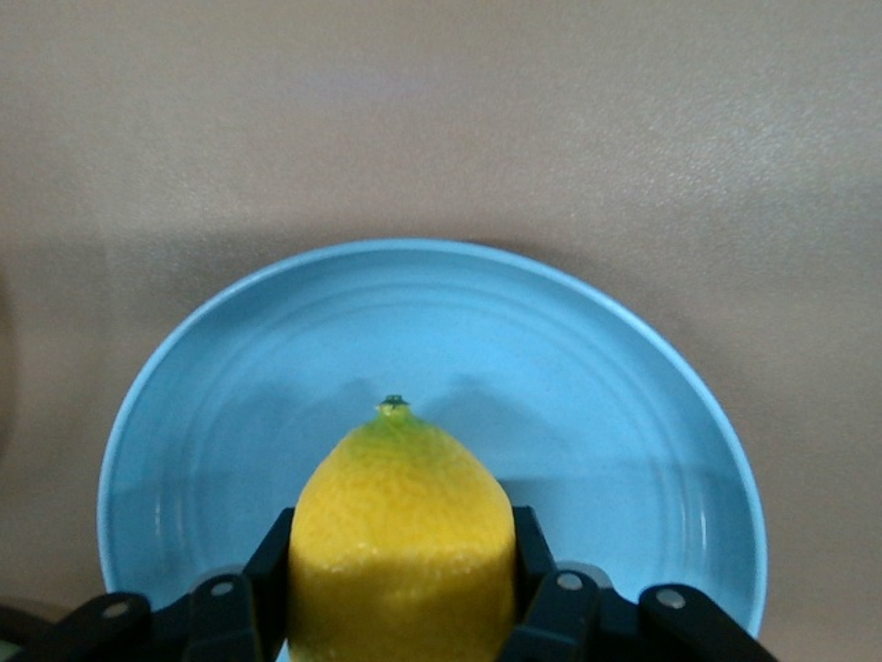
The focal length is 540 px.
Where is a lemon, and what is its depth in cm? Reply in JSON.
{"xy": [403, 548], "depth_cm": 11.4}
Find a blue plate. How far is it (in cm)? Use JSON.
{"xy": [593, 421], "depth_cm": 16.3}
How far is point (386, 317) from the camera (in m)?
0.165
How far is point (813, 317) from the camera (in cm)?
15.6
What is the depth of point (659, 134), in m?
0.151
